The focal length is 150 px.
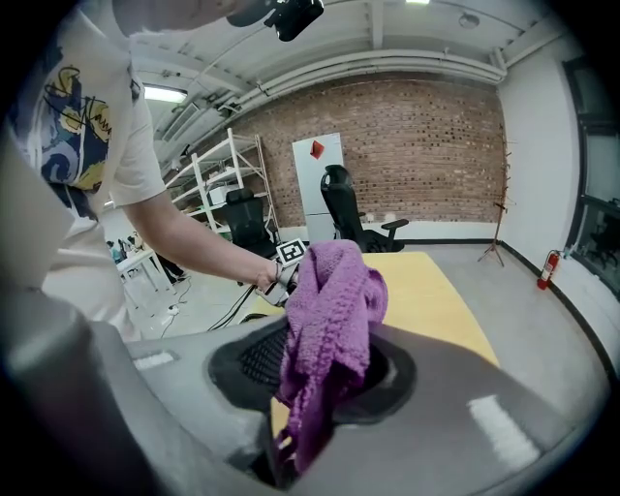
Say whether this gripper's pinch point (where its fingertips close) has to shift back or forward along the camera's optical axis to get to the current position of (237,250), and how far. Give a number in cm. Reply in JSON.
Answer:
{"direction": "forward", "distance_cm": 19.7}

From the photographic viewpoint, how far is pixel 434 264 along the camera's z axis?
45.2 centimetres

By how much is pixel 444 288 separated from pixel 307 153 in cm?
151.8

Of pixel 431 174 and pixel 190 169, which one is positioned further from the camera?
pixel 190 169

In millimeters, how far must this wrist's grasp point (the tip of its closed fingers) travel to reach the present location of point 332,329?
46

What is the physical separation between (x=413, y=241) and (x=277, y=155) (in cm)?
237.5

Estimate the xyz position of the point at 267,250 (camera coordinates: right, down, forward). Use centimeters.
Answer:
(-47.9, 6.2, 149.0)

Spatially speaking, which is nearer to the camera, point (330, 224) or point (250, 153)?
point (330, 224)

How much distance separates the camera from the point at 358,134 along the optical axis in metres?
1.568

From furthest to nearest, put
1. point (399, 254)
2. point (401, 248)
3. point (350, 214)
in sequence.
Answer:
point (401, 248) → point (350, 214) → point (399, 254)

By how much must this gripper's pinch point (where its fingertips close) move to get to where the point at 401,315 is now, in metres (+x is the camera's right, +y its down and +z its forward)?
(0.222, 0.122, 0.205)

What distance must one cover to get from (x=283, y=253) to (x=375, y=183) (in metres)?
1.896

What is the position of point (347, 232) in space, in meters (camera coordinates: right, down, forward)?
(0.255, -0.088, 1.112)

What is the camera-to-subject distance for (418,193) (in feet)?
5.403

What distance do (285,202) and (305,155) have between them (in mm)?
1017

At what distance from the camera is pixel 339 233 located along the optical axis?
116.3cm

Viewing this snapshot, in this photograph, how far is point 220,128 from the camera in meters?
1.960

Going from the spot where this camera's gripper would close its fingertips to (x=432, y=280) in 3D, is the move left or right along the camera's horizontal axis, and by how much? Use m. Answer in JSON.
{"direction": "right", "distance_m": 0.385}

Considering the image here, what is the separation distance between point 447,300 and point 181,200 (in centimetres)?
457.7

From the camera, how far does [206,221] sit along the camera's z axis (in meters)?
2.748

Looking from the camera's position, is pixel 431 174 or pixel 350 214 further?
pixel 431 174

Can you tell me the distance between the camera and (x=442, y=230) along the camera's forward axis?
1704 mm

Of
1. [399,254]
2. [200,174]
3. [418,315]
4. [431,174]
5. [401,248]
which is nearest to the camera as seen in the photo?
[418,315]

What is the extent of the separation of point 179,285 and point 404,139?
12.530 ft

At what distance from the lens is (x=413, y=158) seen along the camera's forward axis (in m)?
1.486

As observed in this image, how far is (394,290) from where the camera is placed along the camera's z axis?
1.297ft

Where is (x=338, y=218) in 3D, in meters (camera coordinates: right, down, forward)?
(0.202, -0.214, 1.191)
